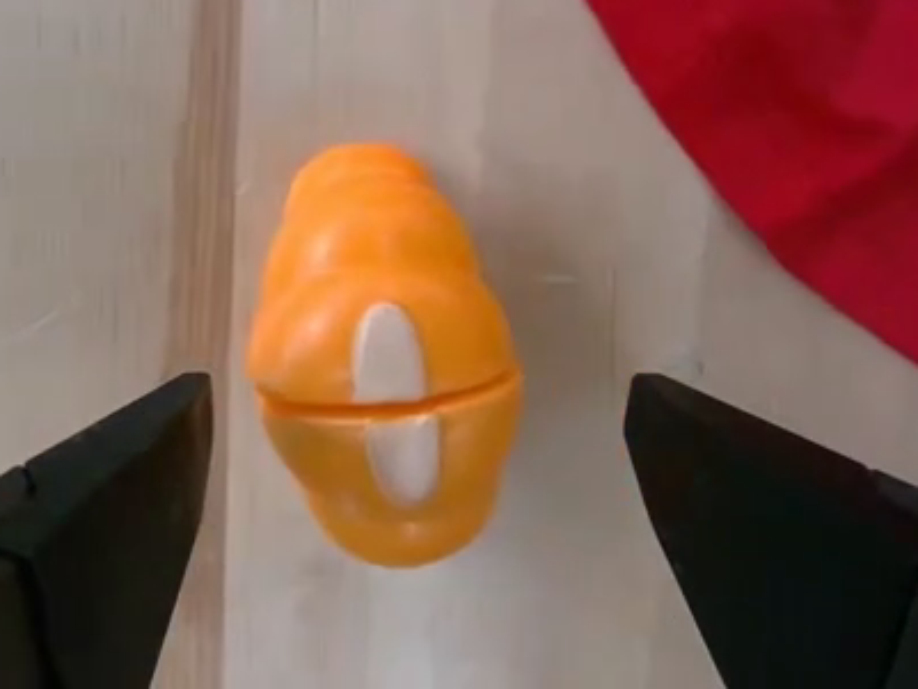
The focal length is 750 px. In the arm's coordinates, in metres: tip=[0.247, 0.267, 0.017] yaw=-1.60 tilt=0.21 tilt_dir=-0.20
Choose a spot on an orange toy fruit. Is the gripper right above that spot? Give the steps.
Orange toy fruit: at (381, 360)
Where the gripper would land: (436, 413)
Offset right in the image ≈ -0.009 m
Offset up in the image ≈ 0.009 m
Image right, in the arm's axes = (cos(yaw), sin(yaw)) = (cos(-1.60), sin(-1.60)) = (-0.029, -1.000)
Image up, in the arm's axes = (-sin(yaw), cos(yaw)) = (1.000, -0.029)
Move = offset right × image right + offset up × image up = -0.009 × (-0.029, -1.000) + 0.009 × (1.000, -0.029) = (0.009, 0.009) m
Goal = tip + move = (0.247, 0.267) + (0.009, 0.009) = (0.256, 0.276) m
Length of the move = √(0.009² + 0.009²) = 0.013 m
Lined up (within 0.02 m)? 0.013 < 0.02, so yes
